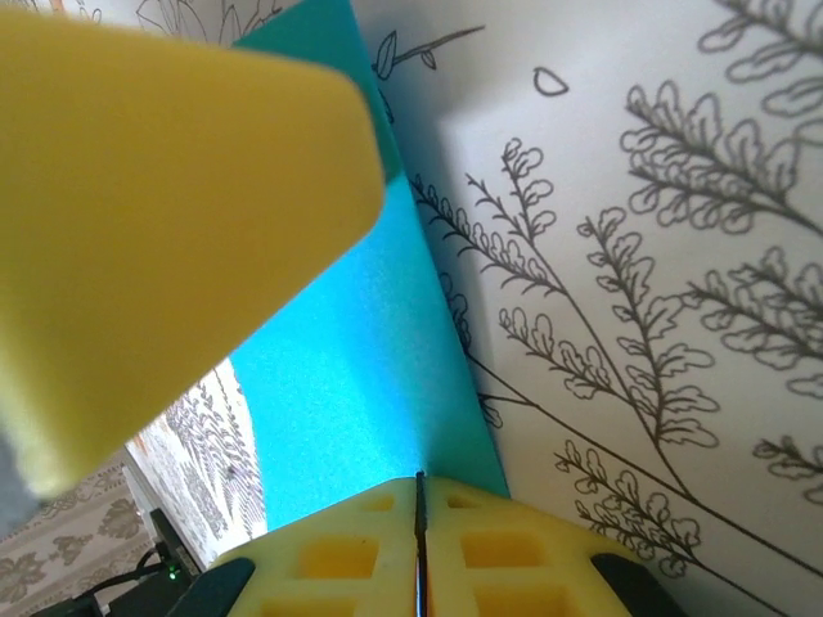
Q1. Where along the depth axis is the teal-blue paper @ (355, 379), counting from the camera?
A) 6 inches
B) 2 inches
C) 4 inches
D) 10 inches
A1. C)

Q2. Is the teal-blue paper @ (355, 379) within 1.6 inches of the gripper's line of approach?
A) Yes
B) No
A2. A)

